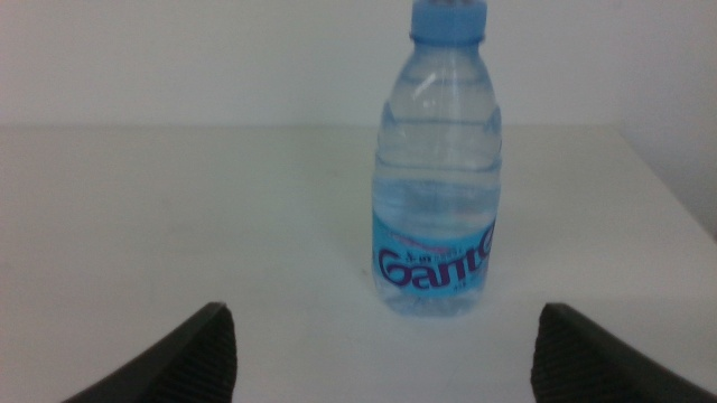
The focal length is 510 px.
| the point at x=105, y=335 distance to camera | 11 inches |
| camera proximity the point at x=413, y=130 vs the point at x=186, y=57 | the point at x=413, y=130 |
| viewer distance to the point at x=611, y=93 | 19 inches |
